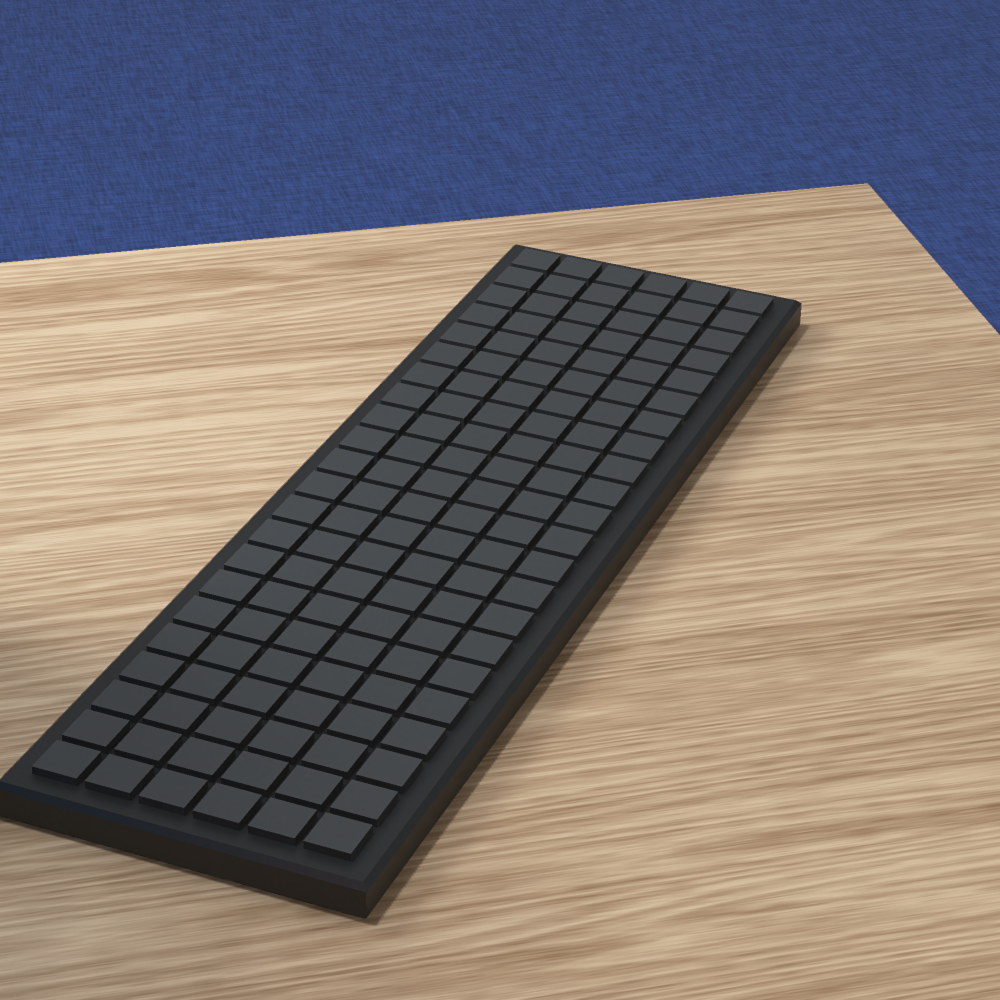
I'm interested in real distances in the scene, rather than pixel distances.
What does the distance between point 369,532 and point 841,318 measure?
281 mm

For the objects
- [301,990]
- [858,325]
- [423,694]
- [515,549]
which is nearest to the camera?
[301,990]

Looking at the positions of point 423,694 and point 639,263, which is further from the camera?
point 639,263

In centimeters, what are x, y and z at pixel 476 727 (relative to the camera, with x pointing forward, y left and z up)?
(98.1, 0.8, -7.4)

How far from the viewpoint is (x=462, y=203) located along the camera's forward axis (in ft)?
10.051

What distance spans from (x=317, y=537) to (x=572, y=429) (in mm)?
128

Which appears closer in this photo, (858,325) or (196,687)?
(196,687)

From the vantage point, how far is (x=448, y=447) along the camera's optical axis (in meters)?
1.134

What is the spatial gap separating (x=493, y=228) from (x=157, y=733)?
433 mm

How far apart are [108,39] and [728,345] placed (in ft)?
7.619

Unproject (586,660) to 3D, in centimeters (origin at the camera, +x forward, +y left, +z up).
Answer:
(104.2, -3.0, -5.5)

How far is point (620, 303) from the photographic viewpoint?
124.5 centimetres

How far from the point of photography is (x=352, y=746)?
3.165ft

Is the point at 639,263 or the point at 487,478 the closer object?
the point at 487,478

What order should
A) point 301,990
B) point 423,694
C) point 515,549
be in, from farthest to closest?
1. point 515,549
2. point 423,694
3. point 301,990

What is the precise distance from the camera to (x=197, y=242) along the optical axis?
9.749 feet

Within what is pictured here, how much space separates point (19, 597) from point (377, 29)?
8.093 feet

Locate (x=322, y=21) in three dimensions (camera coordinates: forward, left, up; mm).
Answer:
(3484, 205, 553)

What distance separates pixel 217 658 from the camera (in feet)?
3.303

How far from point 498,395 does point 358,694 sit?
213 mm

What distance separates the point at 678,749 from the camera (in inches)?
39.24

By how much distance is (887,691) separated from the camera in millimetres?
1029

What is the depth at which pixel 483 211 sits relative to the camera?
120.01 inches
